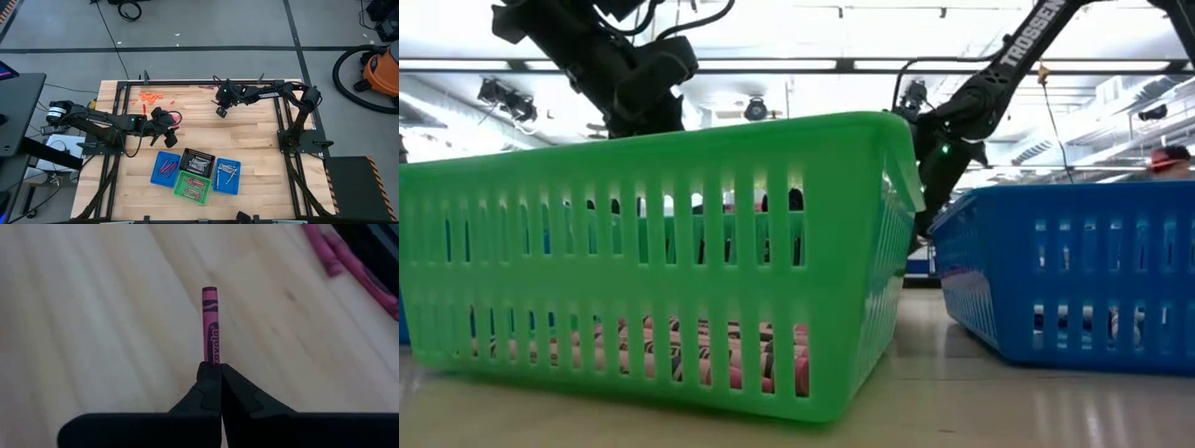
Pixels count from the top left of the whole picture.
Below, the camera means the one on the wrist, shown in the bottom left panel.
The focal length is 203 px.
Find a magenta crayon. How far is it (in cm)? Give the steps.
Pixel: (209, 323)
Edge pixels: (209, 286), (212, 362)
Span in pixels = √((212 - 209)² + (362 - 286)²) = 76 px
Physical span ≈ 4.0 cm
Depth = focal length × physical span / span in pixels = 203 × 4.0 / 76 = 10.7 cm
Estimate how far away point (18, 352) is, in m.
0.14
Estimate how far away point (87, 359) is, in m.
0.14
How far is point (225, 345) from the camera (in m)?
0.14
